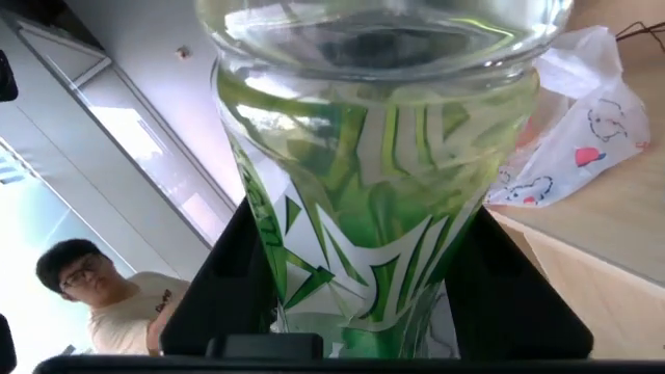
1. Which is closest to the camera between the point at (559, 248) and the point at (602, 70)?
the point at (559, 248)
2. Please tell me the depth of the point at (595, 164) as seen from the camera.
approximately 41.9 centimeters
3. Along the viewing direction, how far away is the point at (590, 144)?
approximately 42.1 centimeters
4. Tell me the distance from the camera to the point at (627, 166).
approximately 41.2 centimeters
5. Compute the depth of the point at (550, 214) in camera coordinates.
approximately 42.6 centimeters
6. I want to know how far the point at (595, 164) is from the point at (559, 248).
approximately 12.6 centimeters
7. What is the distance between the camera and the point at (537, 215)?
approximately 43.7 centimeters
